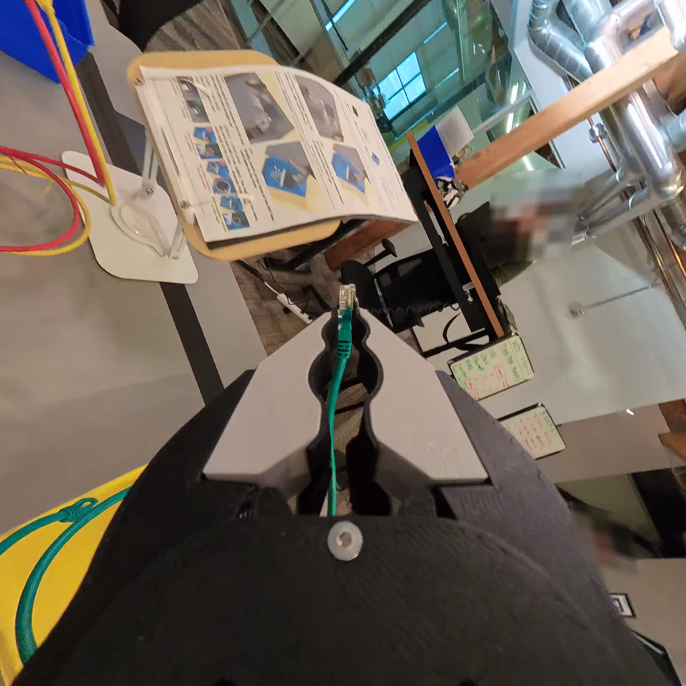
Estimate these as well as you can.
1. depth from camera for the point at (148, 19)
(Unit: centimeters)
approx. 91.7 cm
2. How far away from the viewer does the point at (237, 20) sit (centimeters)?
approx. 346.8 cm
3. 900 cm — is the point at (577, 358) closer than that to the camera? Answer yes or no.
yes
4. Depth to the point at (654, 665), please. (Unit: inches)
approx. 1.6 in
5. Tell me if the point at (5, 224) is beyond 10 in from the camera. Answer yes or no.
yes
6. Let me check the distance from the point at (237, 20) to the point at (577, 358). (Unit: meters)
approx. 5.949 m
